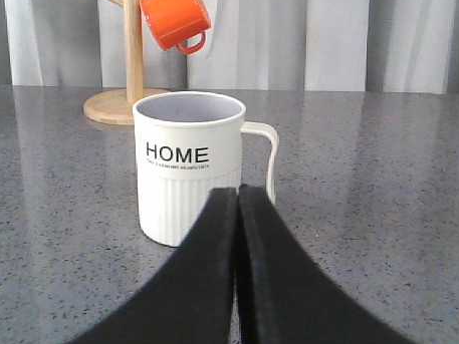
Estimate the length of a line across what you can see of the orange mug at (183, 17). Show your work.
Actual size ≈ 7.1 cm
Edge pixels: (151, 31), (205, 9)
Size in the image = sqrt((205 - 151)^2 + (31 - 9)^2) = 58 px
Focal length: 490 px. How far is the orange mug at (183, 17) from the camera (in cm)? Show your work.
Distance = focal length * actual size / size in the image = 490 * 7.1 / 58 = 60.0 cm
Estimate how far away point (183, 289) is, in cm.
7.2
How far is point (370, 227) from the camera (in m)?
0.392
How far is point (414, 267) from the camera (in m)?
0.343
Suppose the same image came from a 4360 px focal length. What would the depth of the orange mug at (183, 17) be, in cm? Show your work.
Distance = focal length * actual size / size in the image = 4360 * 7.1 / 58 = 533.7 cm
